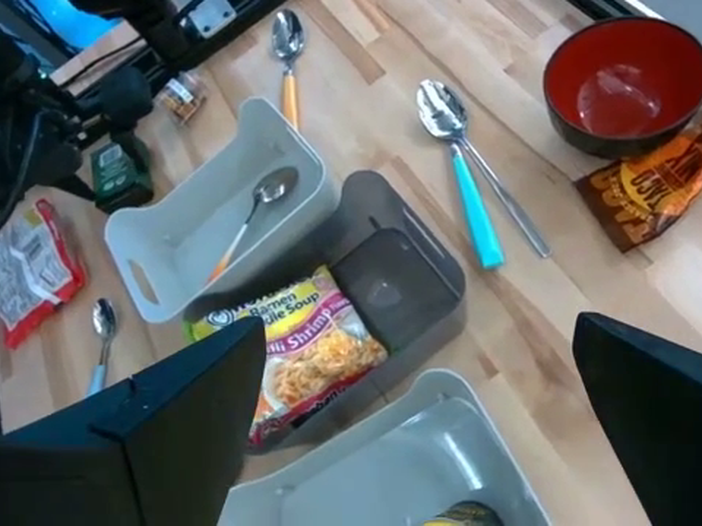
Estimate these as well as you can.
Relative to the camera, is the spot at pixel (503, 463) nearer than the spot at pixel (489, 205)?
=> Yes
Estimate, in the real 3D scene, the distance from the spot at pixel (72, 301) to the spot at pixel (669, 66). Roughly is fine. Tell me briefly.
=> 24 in or so.
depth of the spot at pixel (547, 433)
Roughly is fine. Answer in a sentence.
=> Its depth is about 13 in.
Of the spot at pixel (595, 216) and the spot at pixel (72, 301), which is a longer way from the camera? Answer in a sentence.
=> The spot at pixel (72, 301) is further.
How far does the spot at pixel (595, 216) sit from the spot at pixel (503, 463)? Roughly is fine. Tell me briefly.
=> Approximately 8 in.
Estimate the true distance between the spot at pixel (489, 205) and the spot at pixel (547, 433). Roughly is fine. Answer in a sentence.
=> I'd say 8 in.
